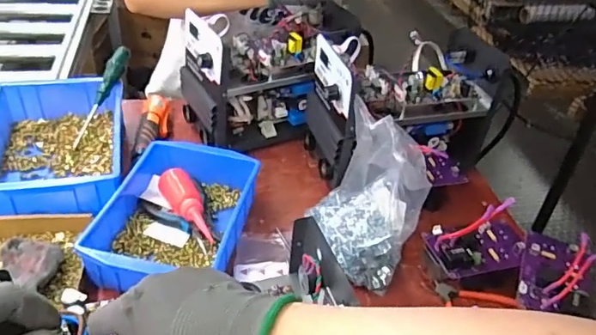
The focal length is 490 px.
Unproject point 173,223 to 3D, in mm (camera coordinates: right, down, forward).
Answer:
(-179, 81, 706)

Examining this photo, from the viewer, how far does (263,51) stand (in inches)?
32.90

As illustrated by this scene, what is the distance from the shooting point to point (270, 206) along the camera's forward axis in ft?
2.581

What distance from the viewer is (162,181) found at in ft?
2.438

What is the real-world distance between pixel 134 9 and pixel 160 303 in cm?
69.6

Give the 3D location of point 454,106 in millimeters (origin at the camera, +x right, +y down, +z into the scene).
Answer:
(262, -102, 818)

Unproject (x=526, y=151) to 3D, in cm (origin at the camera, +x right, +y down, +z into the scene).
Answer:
(115.5, -8.1, 248.5)

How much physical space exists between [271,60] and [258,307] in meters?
0.595

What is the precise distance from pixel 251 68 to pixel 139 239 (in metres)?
0.337

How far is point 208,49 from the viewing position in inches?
30.53

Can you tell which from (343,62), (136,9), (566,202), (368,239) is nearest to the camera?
(368,239)

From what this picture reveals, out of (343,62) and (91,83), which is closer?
(343,62)

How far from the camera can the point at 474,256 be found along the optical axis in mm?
652

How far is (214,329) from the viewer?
29.4 centimetres

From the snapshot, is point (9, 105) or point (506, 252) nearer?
point (506, 252)

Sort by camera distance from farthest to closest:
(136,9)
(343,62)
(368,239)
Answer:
(136,9)
(343,62)
(368,239)

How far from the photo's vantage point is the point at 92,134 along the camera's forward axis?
34.08 inches

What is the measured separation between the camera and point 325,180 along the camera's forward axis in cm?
84.5

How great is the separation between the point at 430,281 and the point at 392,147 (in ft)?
0.663

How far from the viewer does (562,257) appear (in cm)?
65.5

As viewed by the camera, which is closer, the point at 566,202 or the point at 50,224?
the point at 50,224

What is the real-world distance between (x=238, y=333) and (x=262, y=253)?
1.342 ft

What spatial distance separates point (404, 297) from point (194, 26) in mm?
539
